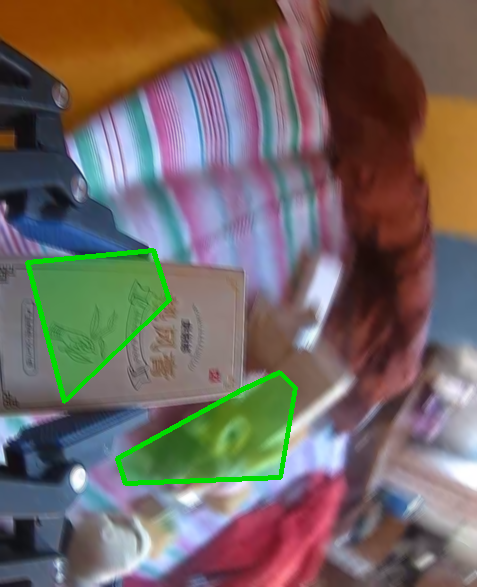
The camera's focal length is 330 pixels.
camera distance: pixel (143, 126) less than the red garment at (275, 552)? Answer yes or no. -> yes
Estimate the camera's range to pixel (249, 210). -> 29.9 cm
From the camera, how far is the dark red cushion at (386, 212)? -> 35.7 cm
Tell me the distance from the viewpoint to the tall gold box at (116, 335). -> 10.3 cm
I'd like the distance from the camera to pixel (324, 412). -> 53.7 cm
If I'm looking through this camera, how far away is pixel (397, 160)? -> 30.1 cm
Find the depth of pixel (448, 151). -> 67.5 cm
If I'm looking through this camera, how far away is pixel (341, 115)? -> 31.7 cm
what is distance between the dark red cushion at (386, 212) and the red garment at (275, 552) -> 53.8 cm
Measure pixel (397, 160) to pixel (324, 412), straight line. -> 42.5 cm
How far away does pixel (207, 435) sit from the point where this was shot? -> 26.3 cm
